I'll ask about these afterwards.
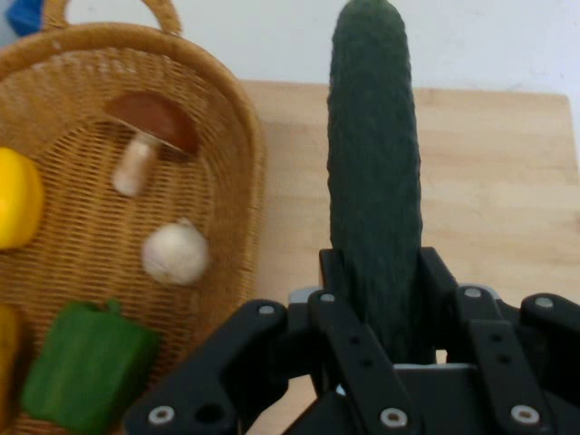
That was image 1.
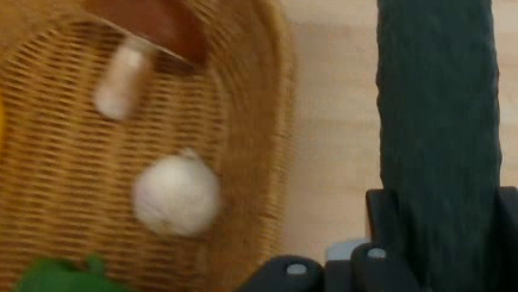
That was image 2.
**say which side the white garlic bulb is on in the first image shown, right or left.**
left

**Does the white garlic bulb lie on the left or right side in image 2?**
left

